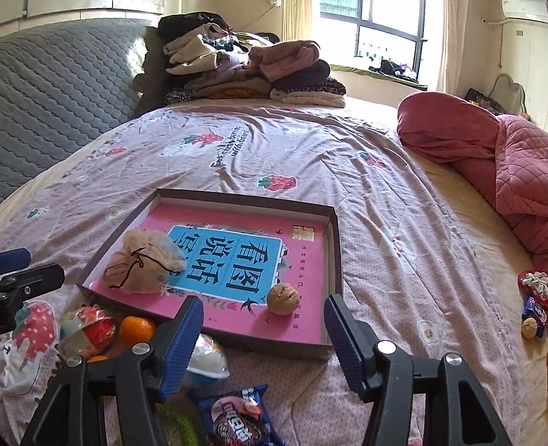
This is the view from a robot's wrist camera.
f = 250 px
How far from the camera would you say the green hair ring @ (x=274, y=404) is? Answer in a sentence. I can't find the green hair ring in this picture.
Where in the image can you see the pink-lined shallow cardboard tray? (x=336, y=260)
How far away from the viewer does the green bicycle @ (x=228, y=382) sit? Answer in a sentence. This image doesn't seem to have a green bicycle in it.
